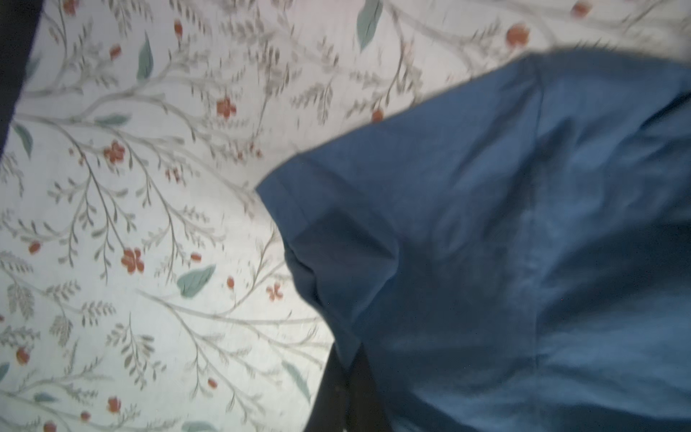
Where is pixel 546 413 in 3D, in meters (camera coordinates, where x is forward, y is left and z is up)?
(0.155, -0.129, -0.118)

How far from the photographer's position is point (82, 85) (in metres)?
0.18

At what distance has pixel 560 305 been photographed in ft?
0.51

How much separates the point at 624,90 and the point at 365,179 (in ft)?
0.55

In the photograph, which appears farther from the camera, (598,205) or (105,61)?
(105,61)

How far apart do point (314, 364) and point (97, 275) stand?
174mm

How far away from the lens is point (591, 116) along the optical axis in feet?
0.50

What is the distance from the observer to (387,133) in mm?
164

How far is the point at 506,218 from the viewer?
0.515ft

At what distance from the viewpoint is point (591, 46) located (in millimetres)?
154

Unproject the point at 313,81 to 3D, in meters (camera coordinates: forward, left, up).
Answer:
(0.168, 0.022, 0.087)

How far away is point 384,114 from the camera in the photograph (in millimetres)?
165

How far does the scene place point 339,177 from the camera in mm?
170

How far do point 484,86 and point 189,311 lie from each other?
0.831ft

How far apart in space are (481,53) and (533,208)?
10.0 centimetres

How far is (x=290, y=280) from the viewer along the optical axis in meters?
0.17

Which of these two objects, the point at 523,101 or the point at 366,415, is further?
the point at 523,101

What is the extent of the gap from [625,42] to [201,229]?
30.4cm

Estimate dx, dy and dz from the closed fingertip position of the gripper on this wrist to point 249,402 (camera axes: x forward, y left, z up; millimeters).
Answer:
(83, 70, -76)

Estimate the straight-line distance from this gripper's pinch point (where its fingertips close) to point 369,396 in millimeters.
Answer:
29

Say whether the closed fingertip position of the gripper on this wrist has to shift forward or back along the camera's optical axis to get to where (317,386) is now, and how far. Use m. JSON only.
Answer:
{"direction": "forward", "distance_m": 0.079}

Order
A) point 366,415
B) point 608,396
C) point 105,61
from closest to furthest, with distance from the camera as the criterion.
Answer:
point 366,415
point 608,396
point 105,61

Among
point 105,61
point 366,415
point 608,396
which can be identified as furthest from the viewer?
point 105,61

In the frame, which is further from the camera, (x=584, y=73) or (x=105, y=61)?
(x=105, y=61)

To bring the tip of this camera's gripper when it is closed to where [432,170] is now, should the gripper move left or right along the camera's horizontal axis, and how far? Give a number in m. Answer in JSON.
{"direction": "right", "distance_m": 0.059}

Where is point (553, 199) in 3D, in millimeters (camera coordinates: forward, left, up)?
(152, -131, 10)

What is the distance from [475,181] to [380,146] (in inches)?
2.64
